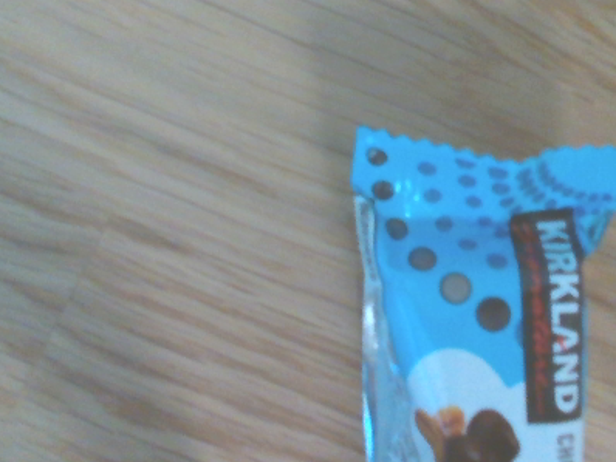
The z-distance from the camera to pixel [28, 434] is 15 centimeters.
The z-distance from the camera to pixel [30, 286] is 15 centimeters.
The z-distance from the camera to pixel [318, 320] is 15 centimeters.
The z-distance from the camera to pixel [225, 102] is 15 centimeters.
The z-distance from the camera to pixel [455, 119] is 15 centimeters.
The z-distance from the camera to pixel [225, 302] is 15 centimeters.
